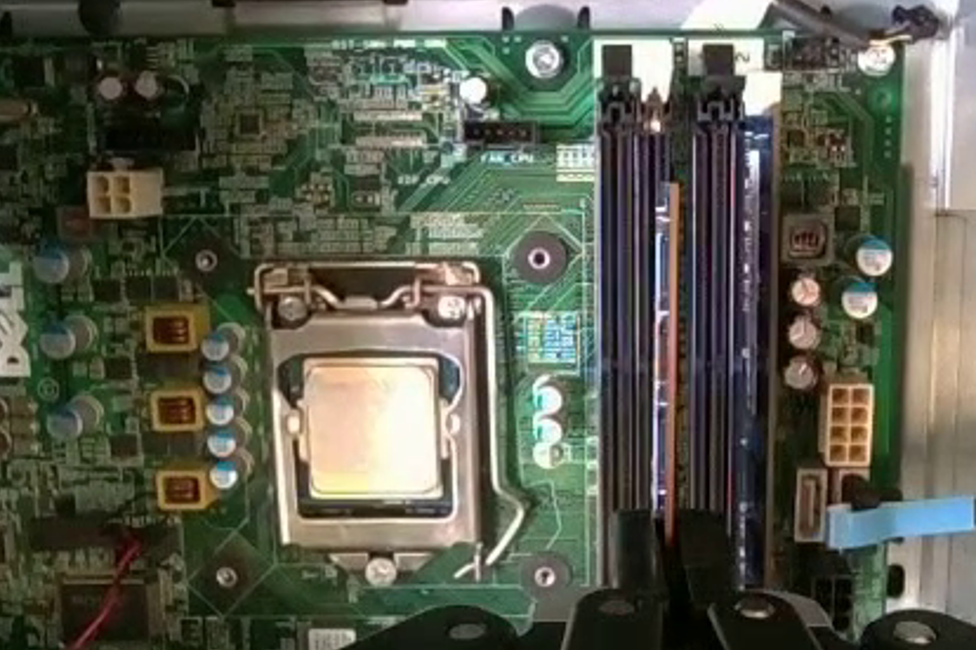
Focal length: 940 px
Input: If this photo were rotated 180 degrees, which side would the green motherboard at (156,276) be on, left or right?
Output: right
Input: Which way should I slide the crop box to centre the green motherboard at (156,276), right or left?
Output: left
